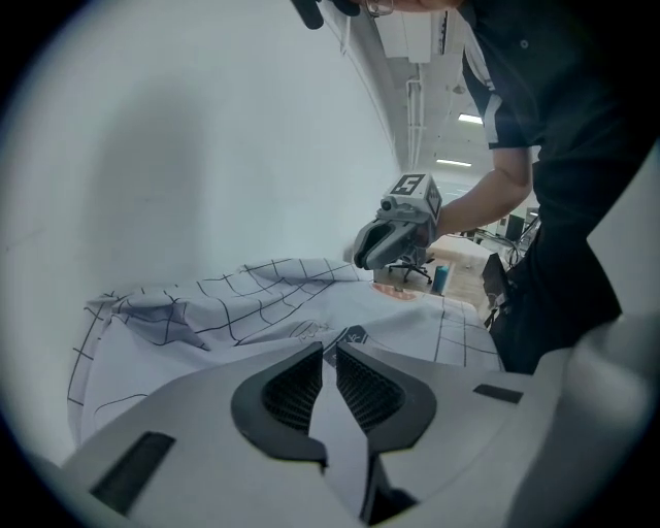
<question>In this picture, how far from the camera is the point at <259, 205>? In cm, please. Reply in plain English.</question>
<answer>From where the picture was taken, the point at <259, 205> is about 41.2 cm away.</answer>
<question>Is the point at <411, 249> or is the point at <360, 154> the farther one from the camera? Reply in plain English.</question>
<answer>As for the point at <411, 249> and the point at <360, 154>, the farther away is the point at <360, 154>.</answer>
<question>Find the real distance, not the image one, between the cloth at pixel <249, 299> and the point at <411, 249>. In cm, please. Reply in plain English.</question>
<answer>Straight-line distance, the cloth at pixel <249, 299> to the point at <411, 249>: 31.4 cm.</answer>
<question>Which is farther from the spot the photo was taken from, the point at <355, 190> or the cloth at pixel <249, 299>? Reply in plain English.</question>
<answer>Measured from the camera, the farther of the point at <355, 190> and the cloth at pixel <249, 299> is the point at <355, 190>.</answer>
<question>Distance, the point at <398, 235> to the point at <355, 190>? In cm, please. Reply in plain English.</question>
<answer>The distance of the point at <398, 235> from the point at <355, 190> is about 99.4 cm.</answer>
